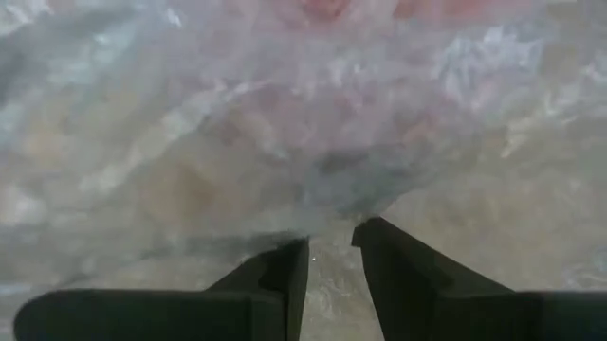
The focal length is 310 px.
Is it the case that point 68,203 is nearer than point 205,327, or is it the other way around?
point 205,327

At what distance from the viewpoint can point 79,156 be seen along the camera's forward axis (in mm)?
148

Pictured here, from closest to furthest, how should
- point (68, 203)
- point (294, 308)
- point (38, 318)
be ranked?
point (38, 318)
point (294, 308)
point (68, 203)

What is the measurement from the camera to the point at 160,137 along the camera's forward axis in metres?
0.153

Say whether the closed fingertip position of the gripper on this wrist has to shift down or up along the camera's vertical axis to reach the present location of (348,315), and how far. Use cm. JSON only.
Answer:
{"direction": "down", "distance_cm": 4.4}

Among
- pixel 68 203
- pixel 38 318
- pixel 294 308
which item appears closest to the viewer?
pixel 38 318

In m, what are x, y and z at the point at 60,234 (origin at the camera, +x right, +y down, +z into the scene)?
(-0.110, 0.028, 0.137)

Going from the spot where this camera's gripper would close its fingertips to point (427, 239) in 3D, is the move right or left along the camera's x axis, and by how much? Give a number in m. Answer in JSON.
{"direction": "right", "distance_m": 0.051}

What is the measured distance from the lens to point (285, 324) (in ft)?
0.179

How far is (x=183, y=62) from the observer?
6.51 inches

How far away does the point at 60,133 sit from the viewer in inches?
5.91

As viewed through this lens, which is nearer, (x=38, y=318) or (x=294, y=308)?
(x=38, y=318)

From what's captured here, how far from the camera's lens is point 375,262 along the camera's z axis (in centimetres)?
8.8

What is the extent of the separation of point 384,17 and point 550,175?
0.131 meters

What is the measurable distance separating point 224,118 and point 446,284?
13.0 centimetres

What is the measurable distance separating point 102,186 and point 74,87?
0.057 meters

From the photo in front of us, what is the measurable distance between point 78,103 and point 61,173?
0.123 ft

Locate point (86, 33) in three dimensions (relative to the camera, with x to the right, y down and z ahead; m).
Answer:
(-0.115, -0.073, 0.161)

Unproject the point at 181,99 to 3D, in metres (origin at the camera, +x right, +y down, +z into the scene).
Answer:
(-0.065, -0.038, 0.161)

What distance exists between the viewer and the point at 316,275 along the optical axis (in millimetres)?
136

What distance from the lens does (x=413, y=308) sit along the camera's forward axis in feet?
0.215

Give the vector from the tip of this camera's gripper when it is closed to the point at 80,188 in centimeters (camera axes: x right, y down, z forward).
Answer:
(-11.6, -1.0, 3.4)

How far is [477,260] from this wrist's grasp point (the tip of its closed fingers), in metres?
0.087

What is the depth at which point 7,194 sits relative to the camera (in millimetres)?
138

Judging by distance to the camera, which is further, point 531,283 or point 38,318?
point 531,283

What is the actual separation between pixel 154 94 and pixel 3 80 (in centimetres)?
6.8
